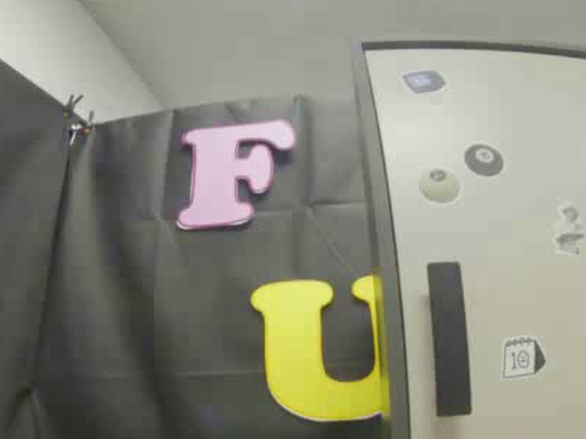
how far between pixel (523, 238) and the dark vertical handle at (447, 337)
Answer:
About 0.147 m.
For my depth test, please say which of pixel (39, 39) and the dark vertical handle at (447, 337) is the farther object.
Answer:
Pixel (39, 39).
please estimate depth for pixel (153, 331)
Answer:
About 0.945 m.
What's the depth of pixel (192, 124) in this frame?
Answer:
About 1.283 m.
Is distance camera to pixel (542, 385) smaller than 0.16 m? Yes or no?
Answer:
No.
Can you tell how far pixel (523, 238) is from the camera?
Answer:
About 0.433 m.
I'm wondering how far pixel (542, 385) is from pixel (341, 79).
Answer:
About 2.807 m.
